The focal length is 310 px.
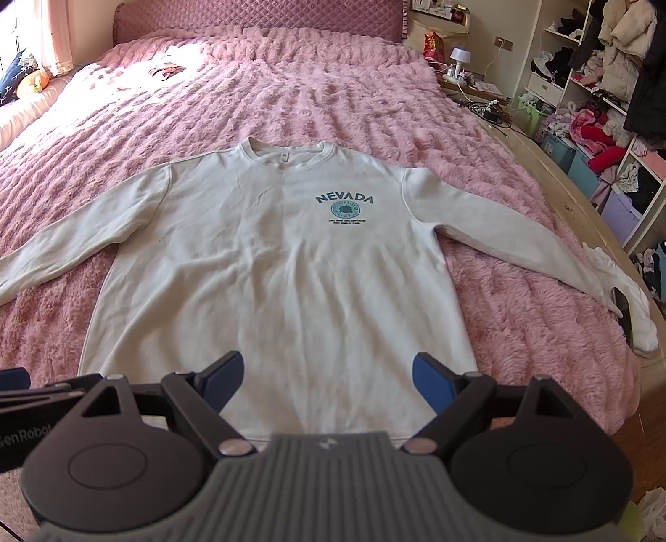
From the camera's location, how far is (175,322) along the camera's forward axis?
341 mm

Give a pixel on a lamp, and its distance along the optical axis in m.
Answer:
[458,56], 1.271 m

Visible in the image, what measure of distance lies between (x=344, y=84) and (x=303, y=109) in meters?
0.406

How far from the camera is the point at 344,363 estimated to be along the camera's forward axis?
335 millimetres

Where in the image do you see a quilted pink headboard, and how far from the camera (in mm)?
[257, 19], 1488 mm

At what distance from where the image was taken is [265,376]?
1.036 feet

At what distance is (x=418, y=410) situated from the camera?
300 mm

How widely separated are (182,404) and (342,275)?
0.350 metres

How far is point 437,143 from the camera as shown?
0.747m

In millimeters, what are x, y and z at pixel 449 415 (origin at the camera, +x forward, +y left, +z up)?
(68, -29, -35)

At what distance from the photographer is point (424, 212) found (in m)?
0.521

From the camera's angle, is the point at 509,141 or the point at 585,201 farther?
the point at 509,141

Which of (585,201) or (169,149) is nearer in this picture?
(169,149)

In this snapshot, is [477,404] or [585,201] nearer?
[477,404]

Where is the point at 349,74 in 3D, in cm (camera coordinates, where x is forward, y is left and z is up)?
(124.4, -7.8, 90.2)

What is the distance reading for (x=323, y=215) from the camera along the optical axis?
494mm

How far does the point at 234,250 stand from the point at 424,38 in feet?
6.611

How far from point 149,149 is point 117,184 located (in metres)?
0.160

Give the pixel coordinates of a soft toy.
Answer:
(34, 82)

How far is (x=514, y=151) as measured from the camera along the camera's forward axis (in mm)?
987
